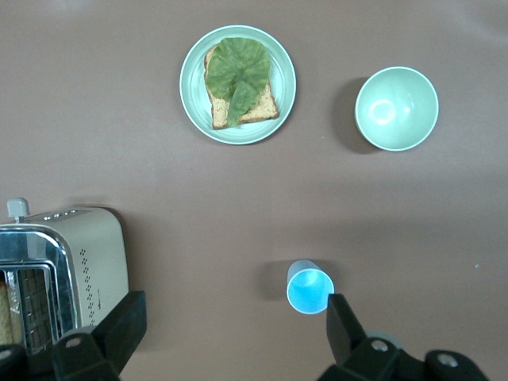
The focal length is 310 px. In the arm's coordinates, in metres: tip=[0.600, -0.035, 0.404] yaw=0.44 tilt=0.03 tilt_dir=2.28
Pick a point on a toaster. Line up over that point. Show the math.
Toaster: at (87, 262)
Where the gripper would land: (252, 213)
Error right in the picture ≈ -0.235 m
Error up in the picture ≈ -0.049 m
Picture right, in the arm's axes = (cos(yaw), sin(yaw)) = (cos(0.44), sin(0.44)) = (0.905, 0.426)
Picture up, in the arm's axes = (-sin(yaw), cos(yaw)) = (-0.426, 0.905)
Move = error right × picture right + error up × picture up = -0.235 × (0.905, 0.426) + (-0.049) × (-0.426, 0.905) = (-0.192, -0.144) m
Goal = tip + move = (0.600, -0.035) + (-0.192, -0.144) = (0.408, -0.179) m
Distance to move = √((-0.192)² + (-0.144)²) = 0.240 m
Already lined up (within 0.02 m)? 0.240 ≥ 0.02, so no
